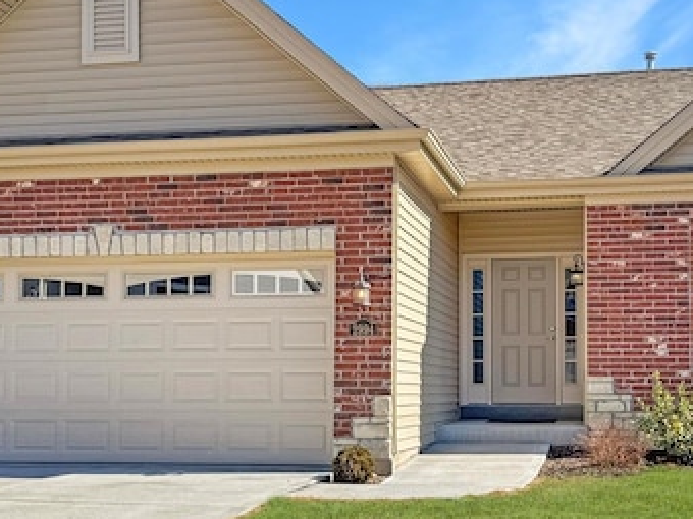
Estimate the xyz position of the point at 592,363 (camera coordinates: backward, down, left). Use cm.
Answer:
(-1376, 130, -308)

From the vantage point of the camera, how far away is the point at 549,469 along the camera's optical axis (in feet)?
38.3

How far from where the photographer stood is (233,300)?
42.4ft

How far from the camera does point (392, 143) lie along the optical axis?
1209 cm

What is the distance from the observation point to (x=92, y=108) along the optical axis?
13522mm

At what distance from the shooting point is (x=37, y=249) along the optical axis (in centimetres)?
1339

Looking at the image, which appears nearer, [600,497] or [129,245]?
[600,497]

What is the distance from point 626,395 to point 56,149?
294 inches

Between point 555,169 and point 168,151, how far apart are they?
505 cm

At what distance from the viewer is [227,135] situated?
12855 millimetres

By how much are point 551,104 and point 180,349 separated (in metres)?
7.83

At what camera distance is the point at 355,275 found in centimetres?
1228

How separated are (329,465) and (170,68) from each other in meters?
5.03

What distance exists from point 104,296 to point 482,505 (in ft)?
19.4

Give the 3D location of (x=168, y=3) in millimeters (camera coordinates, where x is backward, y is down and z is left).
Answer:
(-13344, -3045, 2109)

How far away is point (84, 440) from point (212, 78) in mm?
4553

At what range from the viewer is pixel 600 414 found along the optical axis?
1362 centimetres

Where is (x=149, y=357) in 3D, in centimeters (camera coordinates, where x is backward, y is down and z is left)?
(-1316, 115, 230)

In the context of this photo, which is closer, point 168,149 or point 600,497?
point 600,497

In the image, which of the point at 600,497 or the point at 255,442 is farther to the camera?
the point at 255,442

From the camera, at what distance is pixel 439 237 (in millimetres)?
15118
